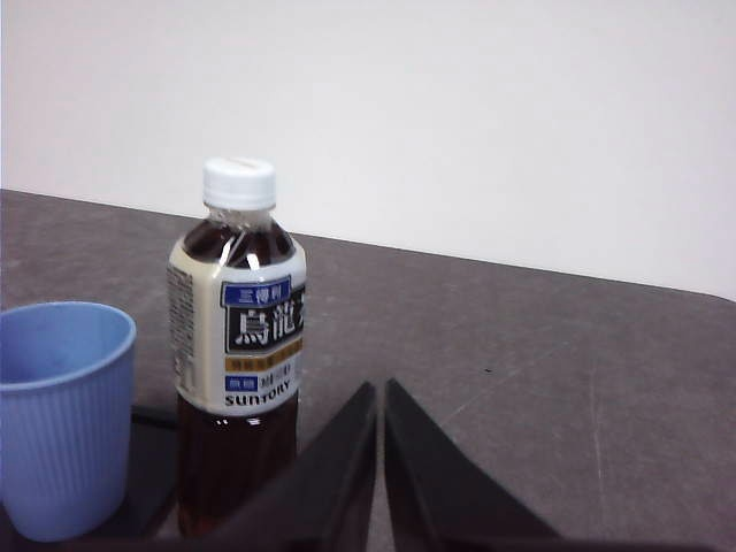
Kindly provide the distance between the dark bottle near [236, 345] and the spot at [566, 515]. (in m)
=> 0.246 m
camera distance: the spot at [657, 132] less than the dark bottle near [236, 345]? Answer yes or no.
=> No
Estimate how far from the lens the spot at [501, 235] is. (in m)
=> 0.711 m
Estimate how far the spot at [143, 188] lies from the spot at [501, 235] in the physical scene. (in m)
=> 0.507 m
Estimate how far from the lens the spot at [143, 188] is. (in m)
=> 0.737 m
If you stretched a string from the spot at [306, 237] straight to the spot at [657, 132], how long would it be, in m?
=> 0.471 m
